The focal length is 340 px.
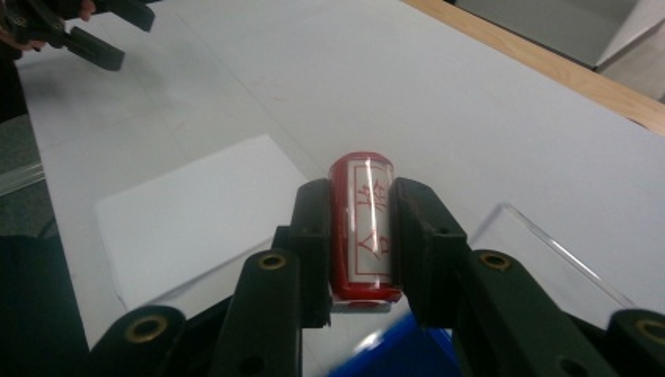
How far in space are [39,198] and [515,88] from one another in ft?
4.213

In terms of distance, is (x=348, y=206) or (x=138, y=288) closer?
(x=348, y=206)

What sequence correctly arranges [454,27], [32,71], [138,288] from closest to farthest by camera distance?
[138,288]
[32,71]
[454,27]

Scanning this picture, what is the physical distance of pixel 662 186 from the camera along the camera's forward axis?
11.62 inches

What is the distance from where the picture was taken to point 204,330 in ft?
0.215

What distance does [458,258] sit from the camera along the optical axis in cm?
7.4

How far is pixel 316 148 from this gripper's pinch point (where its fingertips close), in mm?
209

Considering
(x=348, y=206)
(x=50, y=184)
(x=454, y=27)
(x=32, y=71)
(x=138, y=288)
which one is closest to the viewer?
(x=348, y=206)

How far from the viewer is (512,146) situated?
0.323 m

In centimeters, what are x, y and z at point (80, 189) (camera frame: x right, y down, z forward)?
(-20.7, 0.1, 27.9)

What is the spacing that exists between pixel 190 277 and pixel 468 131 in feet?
0.913

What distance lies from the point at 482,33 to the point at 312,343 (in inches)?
18.99

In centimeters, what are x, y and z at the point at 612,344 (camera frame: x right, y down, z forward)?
(4.8, 2.7, 5.8)

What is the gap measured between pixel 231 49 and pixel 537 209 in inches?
14.81

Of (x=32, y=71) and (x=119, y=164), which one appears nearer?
(x=119, y=164)

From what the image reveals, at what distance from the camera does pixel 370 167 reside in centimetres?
10.0

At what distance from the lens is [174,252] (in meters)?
0.243

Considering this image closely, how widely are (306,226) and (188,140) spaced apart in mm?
277

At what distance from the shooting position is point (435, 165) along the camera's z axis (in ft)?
1.001

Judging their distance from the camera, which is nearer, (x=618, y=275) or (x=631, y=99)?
(x=618, y=275)

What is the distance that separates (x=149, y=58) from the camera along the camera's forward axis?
402 millimetres

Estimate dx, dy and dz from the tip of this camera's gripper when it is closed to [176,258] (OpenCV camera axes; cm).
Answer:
(-11.9, 4.3, 12.7)

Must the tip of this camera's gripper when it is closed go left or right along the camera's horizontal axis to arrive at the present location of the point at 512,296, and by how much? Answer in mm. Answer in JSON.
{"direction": "right", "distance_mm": 23}

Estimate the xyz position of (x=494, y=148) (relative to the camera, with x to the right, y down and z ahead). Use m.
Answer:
(0.154, -0.037, 0.321)

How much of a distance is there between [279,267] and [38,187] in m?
1.348

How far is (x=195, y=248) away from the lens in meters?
0.245

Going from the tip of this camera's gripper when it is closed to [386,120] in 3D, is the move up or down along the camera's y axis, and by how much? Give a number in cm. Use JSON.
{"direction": "up", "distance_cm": 7.5}
